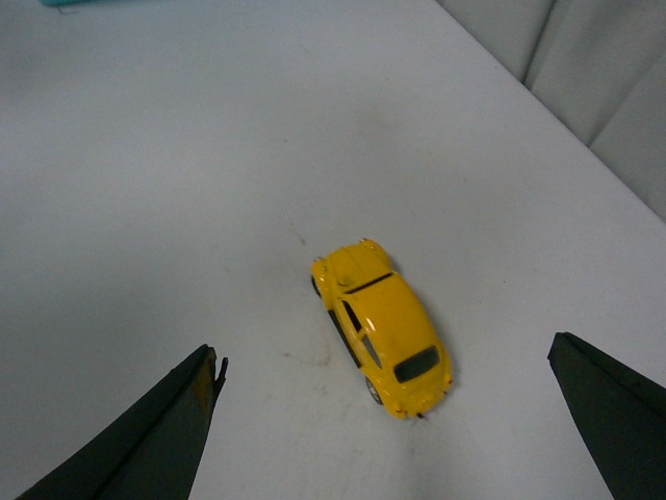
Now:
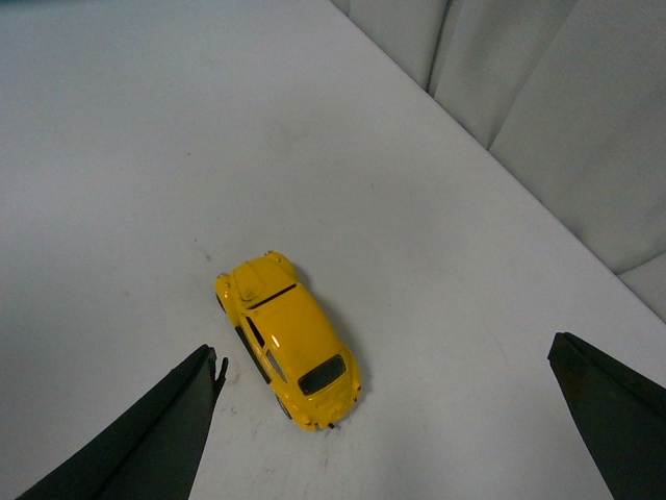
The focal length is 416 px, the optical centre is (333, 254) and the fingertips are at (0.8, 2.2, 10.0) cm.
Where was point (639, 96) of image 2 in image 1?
out of view
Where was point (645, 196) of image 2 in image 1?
out of view
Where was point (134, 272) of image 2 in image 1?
[234, 250]
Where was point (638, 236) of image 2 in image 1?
out of view
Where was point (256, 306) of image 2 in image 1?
[353, 291]
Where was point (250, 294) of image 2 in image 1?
[347, 279]
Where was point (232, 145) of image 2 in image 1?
[326, 133]
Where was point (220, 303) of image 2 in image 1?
[314, 286]
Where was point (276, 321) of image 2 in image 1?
[374, 307]
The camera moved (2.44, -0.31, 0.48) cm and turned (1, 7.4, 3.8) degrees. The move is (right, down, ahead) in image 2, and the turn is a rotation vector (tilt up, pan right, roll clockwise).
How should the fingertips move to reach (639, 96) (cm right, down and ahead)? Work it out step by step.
In image 1: out of view, so can't triangulate
Estimated depth ≈ 22.9 cm
Right of the camera ≈ 17.1 cm
Down from the camera ≈ -8.8 cm
From the fingertips = (right, down, depth) - fingertips = (17.1, -8.8, 22.9) - (0.8, 2.2, 10.0) = (16.3, -11.0, 12.9) cm
Would the fingertips close on that exact spot? no
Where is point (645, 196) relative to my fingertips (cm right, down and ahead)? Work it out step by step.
In image 1: out of view, so can't triangulate
Estimated depth ≈ 25.6 cm
Right of the camera ≈ 19.5 cm
Down from the camera ≈ -3.7 cm
From the fingertips = (right, down, depth) - fingertips = (19.5, -3.7, 25.6) - (0.8, 2.2, 10.0) = (18.7, -5.9, 15.6) cm
Would the fingertips close on that exact spot? no
